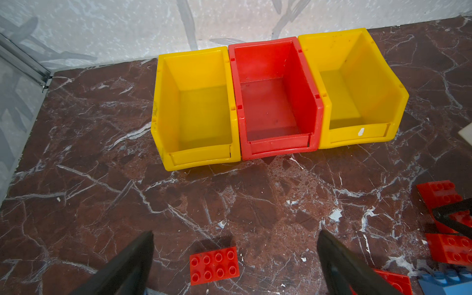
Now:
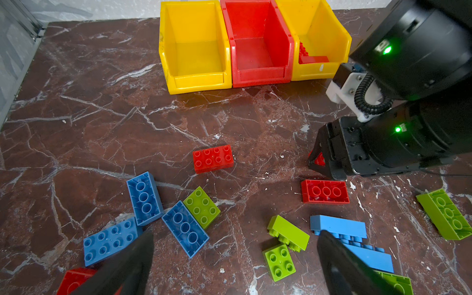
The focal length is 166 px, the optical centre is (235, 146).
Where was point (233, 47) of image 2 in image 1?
[241, 118]
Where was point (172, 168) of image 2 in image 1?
[167, 269]
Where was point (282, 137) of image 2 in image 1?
[305, 229]
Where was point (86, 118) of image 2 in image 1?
[80, 195]
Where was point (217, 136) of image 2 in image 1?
[221, 225]
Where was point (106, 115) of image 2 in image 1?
[101, 191]
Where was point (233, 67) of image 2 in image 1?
[241, 139]
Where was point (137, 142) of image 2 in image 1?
[130, 230]
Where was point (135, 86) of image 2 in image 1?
[132, 151]
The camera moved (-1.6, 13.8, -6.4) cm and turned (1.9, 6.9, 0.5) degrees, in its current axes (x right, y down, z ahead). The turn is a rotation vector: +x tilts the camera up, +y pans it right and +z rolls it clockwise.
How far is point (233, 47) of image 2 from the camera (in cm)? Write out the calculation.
Same point in image 1: (241, 118)
Lens distortion: small, but non-square pixels can throw off triangulation
Depth by eye ≈ 29.4 cm
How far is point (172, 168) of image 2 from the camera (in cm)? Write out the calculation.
Same point in image 1: (167, 269)
Lens distortion: small, but non-square pixels can throw off triangulation
Depth by eye ≈ 28.0 cm
